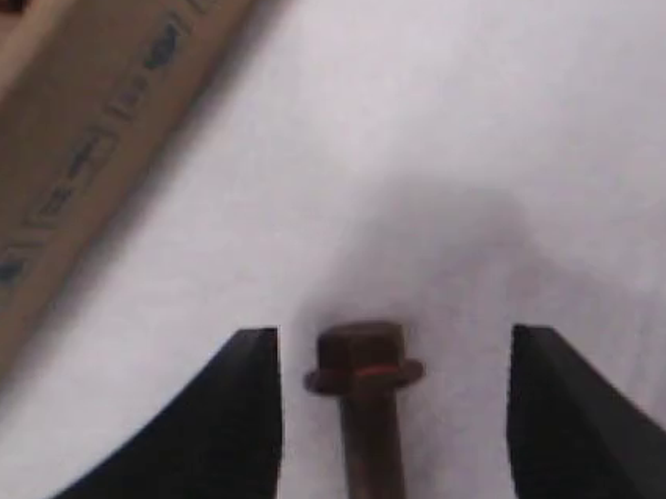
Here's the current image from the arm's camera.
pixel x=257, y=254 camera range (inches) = 5.4
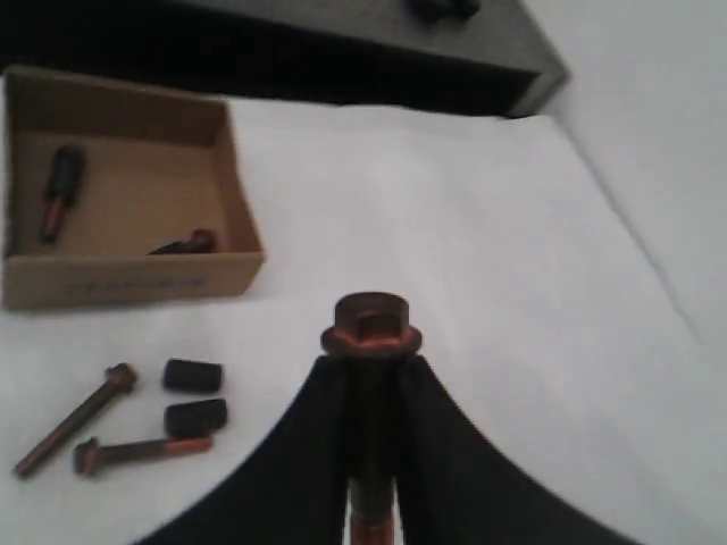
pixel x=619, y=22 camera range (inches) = 26.3
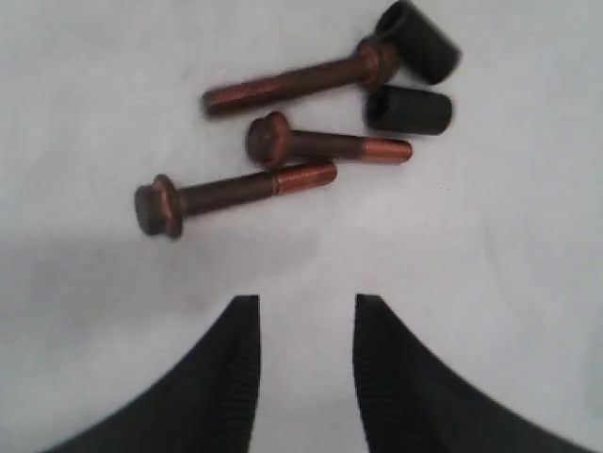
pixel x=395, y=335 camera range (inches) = 3.7
